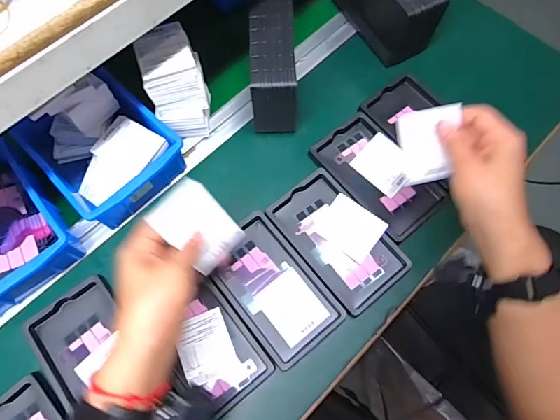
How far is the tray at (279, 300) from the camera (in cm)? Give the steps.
Endpoints: (243, 221), (335, 329)
Actual span ≈ 15.9 cm
Apparent span = √((335 − 243)² + (329 − 221)²) = 142 px
Focal length ≈ 390 px
Depth = focal length × actual span / apparent span = 390 × 15.9 / 142 = 43.7 cm
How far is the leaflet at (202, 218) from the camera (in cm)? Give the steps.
Endpoints: (165, 193), (229, 255)
Actual span ≈ 8.2 cm
Apparent span = √((229 − 165)² + (255 − 193)²) = 89 px
Depth = focal length × actual span / apparent span = 390 × 8.2 / 89 = 35.9 cm
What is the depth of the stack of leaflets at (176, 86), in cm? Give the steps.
Endpoints: (157, 26), (190, 137)
Actual span ≈ 14.1 cm
Apparent span = √((190 − 157)² + (137 − 26)²) = 116 px
Depth = focal length × actual span / apparent span = 390 × 14.1 / 116 = 47.4 cm
